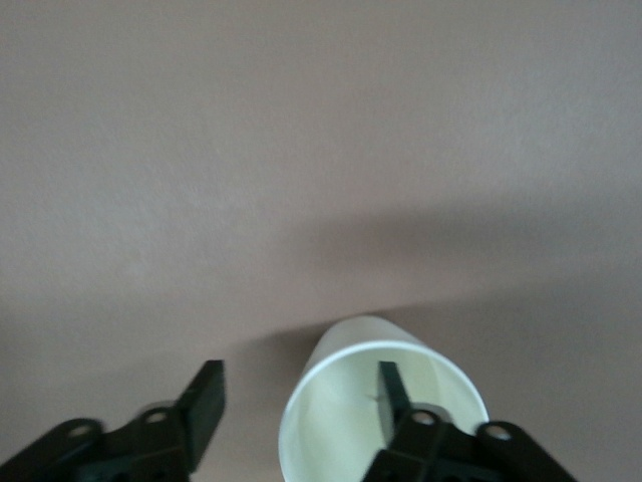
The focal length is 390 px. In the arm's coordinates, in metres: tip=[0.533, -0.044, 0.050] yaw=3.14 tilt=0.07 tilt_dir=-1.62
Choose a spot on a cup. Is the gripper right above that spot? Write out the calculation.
Cup: at (331, 437)
Going straight down, the gripper lands at: (299, 392)
Offset right in the image: about 0.014 m
Offset up in the image: about -0.034 m
Image right, in the arm's axes = (cos(yaw), sin(yaw)) = (cos(3.14), sin(3.14)) = (-1.000, 0.002)
Image up, in the arm's axes = (-sin(yaw), cos(yaw)) = (-0.002, -1.000)
Move = offset right * image right + offset up * image up = 0.014 * (-1.000, 0.002) + (-0.034) * (-0.002, -1.000) = (-0.014, 0.034) m
Goal = tip + move = (0.533, -0.044) + (-0.014, 0.034) = (0.519, -0.010) m
Length of the move = sqrt((-0.014)^2 + 0.034^2) = 0.037 m
Lined up (within 0.02 m)? 0.037 >= 0.02, so no
